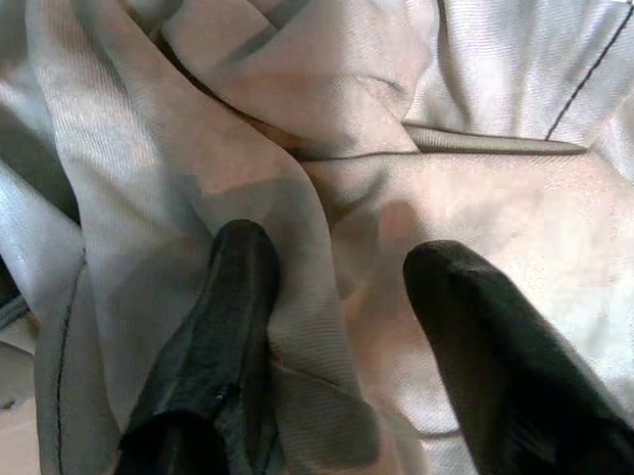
is the camera less than 0.27 m away from point (x=90, y=288)
Write 1 for yes and 0 for no.
=> 1
Judging from the image, how far is point (x=90, y=288) from point (x=95, y=84)?
=> The distance is about 0.054 m.
How far back from the lens is point (x=104, y=186)?
=> I'd estimate 0.109 m.
Point (x=321, y=400) is how far from the camera?
=> Point (x=321, y=400) sits about 0.076 m away.
